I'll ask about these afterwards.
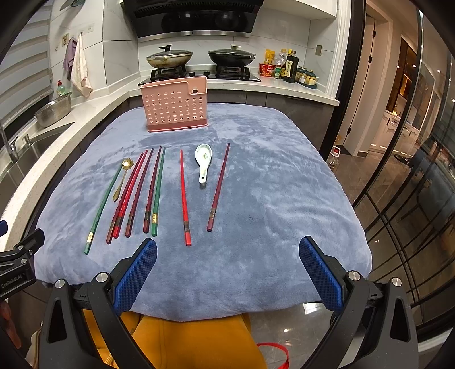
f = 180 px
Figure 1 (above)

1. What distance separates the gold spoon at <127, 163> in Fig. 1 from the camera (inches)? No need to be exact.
I'd estimate 14 inches.
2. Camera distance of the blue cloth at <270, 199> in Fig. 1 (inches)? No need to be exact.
The blue cloth at <270, 199> in Fig. 1 sits about 12 inches away.
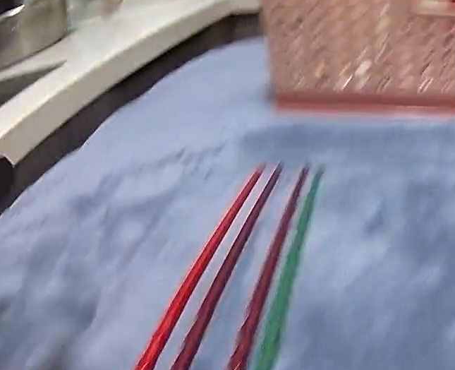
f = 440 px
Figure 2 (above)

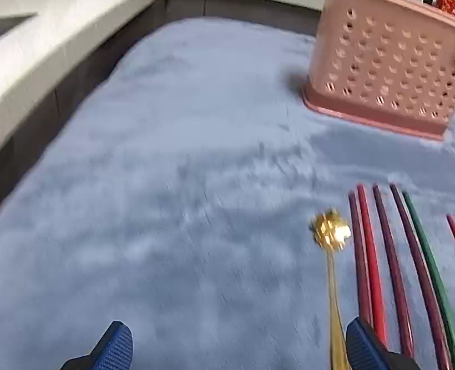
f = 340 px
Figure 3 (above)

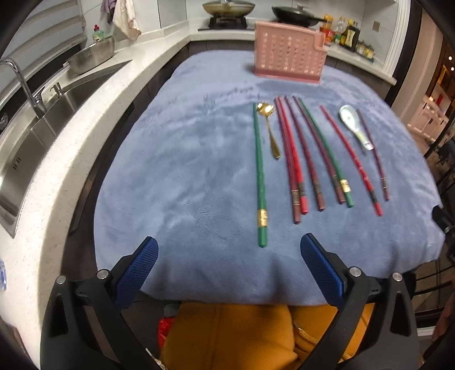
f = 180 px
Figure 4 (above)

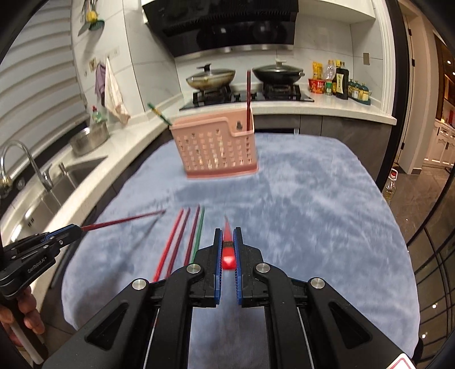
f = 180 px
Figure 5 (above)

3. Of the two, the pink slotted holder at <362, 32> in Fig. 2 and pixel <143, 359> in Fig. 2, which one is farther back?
The pink slotted holder at <362, 32> in Fig. 2 is further away.
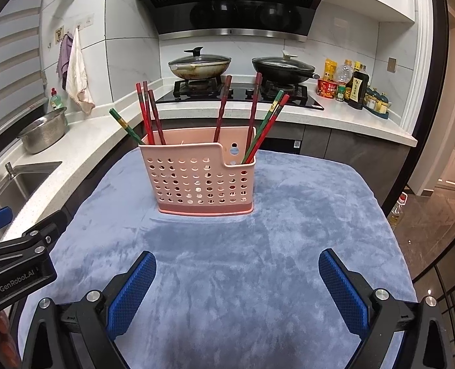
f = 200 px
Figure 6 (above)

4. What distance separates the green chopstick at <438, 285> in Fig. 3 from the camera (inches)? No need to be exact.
The green chopstick at <438, 285> in Fig. 3 sits about 8 inches away.
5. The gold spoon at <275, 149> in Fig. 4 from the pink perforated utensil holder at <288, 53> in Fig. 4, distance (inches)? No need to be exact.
Somewhere around 11 inches.
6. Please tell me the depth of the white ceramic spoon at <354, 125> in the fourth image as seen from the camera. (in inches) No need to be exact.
10 inches.
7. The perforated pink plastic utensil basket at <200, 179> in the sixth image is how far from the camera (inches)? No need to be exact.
Estimated at 13 inches.
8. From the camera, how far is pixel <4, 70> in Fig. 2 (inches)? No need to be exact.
Its depth is about 33 inches.
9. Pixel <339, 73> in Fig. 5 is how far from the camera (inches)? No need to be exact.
About 31 inches from the camera.
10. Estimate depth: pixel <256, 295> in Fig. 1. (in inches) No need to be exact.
About 8 inches from the camera.
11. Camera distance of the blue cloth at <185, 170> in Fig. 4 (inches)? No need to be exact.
I'd estimate 9 inches.
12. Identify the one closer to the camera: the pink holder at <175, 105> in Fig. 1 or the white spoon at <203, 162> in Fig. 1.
Pretty sure it's the white spoon.
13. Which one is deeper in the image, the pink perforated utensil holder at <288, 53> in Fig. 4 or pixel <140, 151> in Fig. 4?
The pink perforated utensil holder at <288, 53> in Fig. 4 is further.
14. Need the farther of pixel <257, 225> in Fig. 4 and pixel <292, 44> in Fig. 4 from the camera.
Pixel <292, 44> in Fig. 4 lies farther out.
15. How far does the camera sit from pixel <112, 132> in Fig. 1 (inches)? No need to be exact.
It's roughly 19 inches from the lens.
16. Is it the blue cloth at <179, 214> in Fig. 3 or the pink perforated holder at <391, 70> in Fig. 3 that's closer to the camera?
The nearer one is the blue cloth.
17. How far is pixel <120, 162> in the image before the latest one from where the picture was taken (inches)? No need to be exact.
Depth: 21 inches.
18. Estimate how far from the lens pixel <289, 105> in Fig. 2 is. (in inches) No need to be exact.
17 inches.
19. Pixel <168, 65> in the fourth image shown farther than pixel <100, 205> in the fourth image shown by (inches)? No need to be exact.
Approximately 11 inches.
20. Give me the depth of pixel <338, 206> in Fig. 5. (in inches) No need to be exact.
Around 11 inches.
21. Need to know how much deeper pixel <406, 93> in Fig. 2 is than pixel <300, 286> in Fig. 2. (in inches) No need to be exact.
6 inches, approximately.
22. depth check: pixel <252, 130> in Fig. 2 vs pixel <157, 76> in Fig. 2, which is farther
Pixel <157, 76> in Fig. 2 is the more distant one.
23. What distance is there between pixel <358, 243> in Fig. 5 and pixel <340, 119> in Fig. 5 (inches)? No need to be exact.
Just about 30 inches.
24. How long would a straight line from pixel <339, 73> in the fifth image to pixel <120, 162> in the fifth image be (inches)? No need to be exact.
It's about 52 inches.
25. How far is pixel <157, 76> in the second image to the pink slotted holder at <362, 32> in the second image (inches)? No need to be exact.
Close to 17 inches.
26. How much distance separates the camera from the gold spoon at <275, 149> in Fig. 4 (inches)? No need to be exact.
Roughly 9 inches from the viewpoint.
